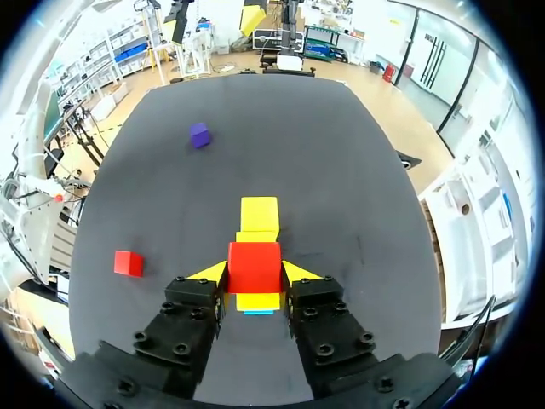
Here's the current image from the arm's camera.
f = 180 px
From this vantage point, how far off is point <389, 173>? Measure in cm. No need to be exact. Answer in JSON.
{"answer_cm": 29}
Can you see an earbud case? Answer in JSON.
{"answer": false}
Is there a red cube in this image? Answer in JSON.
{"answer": true}
